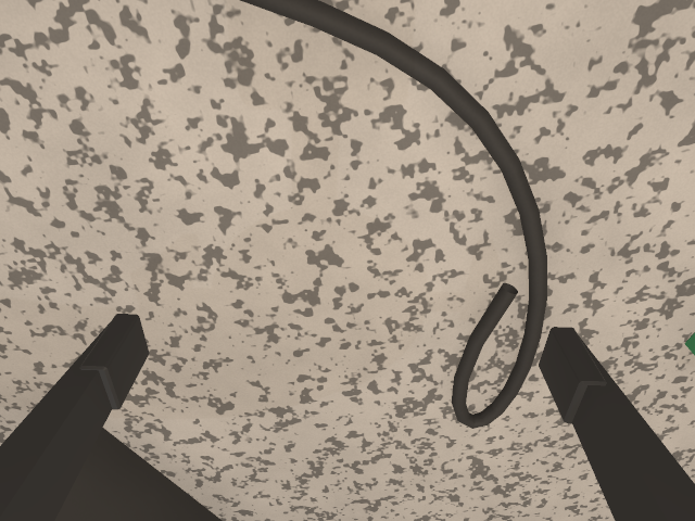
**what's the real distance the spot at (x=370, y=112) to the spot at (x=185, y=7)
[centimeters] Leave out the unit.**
6.1

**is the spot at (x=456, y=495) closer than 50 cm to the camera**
yes

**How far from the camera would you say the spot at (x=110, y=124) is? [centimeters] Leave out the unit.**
15.0

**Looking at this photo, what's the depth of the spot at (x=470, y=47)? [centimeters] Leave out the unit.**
13.9

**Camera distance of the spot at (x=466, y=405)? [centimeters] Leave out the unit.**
22.4

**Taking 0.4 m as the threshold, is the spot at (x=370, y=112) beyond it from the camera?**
no

